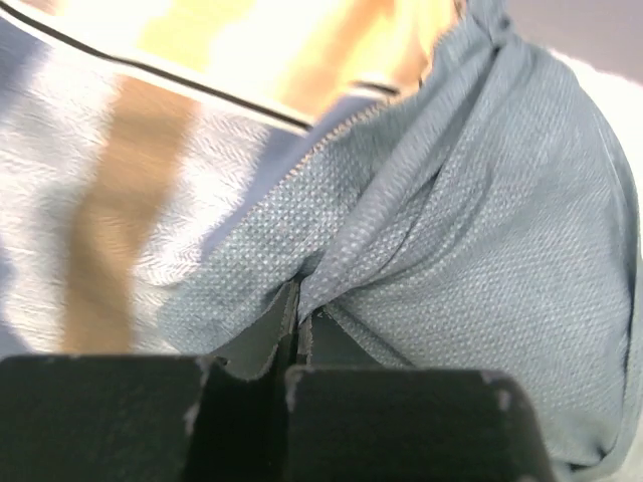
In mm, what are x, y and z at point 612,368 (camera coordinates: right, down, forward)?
(131, 56, 175)

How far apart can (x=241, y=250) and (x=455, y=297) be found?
0.085 meters

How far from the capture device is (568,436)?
0.571 ft

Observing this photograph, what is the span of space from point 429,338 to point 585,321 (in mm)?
75

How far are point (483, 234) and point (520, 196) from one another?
0.026m

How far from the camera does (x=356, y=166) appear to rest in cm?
14.1

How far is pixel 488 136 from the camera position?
16.2 cm

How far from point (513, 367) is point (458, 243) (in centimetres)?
5.6

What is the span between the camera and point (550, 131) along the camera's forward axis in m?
0.175

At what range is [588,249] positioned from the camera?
0.579 feet

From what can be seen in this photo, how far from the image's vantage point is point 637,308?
179mm

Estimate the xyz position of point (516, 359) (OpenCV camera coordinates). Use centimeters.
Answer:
(8.0, 4.7, 15.9)

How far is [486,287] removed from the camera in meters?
0.158

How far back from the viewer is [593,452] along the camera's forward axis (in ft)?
0.599

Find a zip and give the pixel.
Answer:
(342, 132)

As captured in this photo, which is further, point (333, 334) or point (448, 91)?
point (448, 91)

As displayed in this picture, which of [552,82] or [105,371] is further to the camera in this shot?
[552,82]

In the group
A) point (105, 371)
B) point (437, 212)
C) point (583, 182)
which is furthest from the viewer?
point (583, 182)
